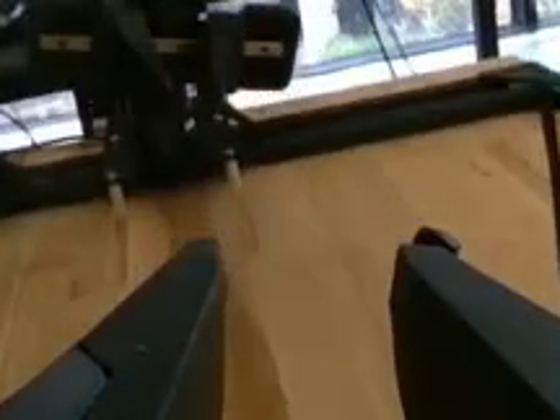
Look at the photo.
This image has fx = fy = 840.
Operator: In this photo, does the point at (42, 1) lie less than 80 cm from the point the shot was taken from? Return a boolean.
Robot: True
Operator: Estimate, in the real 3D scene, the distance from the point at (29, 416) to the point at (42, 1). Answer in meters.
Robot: 0.518 m.
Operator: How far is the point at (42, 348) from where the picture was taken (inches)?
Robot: 21.5 in.
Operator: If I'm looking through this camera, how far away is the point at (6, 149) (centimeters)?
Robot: 93.2 cm.
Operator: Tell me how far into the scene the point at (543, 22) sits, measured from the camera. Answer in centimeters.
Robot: 311.7 cm.
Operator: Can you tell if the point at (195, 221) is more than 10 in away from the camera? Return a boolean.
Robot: True
